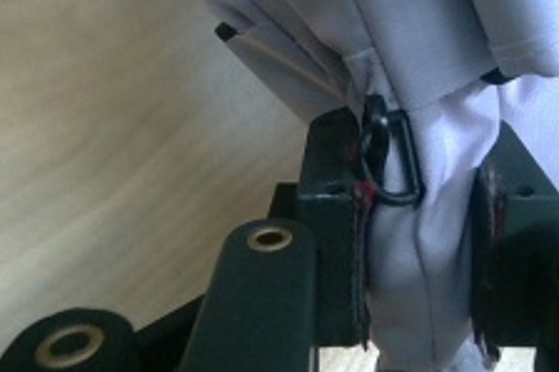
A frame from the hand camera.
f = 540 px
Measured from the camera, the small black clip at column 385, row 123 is 0.084 meters away.
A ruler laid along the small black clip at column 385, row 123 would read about 0.017 meters.
